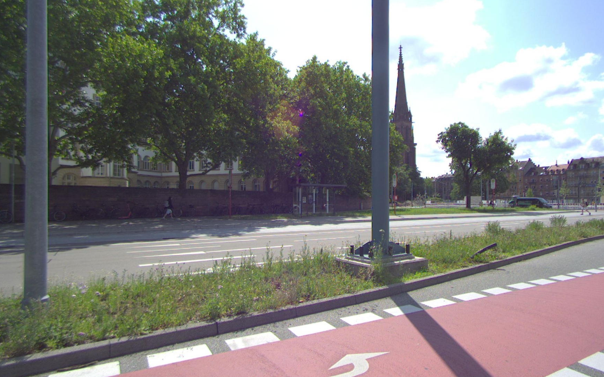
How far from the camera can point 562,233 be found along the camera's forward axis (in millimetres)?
11766

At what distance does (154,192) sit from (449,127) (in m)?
36.5

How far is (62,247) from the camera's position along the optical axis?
11.6 m

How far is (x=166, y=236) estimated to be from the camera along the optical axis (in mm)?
15374

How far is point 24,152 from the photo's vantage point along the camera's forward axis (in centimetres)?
357

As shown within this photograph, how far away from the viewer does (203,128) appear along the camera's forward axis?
80.7 feet

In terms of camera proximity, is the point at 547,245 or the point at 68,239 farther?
the point at 68,239

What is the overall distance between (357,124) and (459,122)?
15.3 metres

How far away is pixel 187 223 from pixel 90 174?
1487 inches

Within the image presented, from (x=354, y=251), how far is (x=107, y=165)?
52.2 m

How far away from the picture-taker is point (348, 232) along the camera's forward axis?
15.4 m

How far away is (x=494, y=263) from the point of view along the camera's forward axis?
7376 mm

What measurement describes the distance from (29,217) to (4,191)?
21.6 meters

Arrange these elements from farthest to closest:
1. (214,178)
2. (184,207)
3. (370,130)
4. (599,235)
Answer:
(214,178), (184,207), (599,235), (370,130)

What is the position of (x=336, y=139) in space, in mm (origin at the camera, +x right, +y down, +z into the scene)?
(3843, -5302, 38554)

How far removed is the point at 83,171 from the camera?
160 ft

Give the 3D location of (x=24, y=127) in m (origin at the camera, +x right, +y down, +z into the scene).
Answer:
(-2.95, -0.62, 3.62)

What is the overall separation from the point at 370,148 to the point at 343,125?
1261 inches

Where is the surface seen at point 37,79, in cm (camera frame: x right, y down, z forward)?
(-284, -113, 367)

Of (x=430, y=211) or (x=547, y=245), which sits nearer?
(x=547, y=245)

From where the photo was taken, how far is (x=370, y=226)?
6394mm

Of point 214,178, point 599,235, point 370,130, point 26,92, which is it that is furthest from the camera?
point 214,178

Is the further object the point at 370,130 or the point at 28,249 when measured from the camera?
the point at 370,130
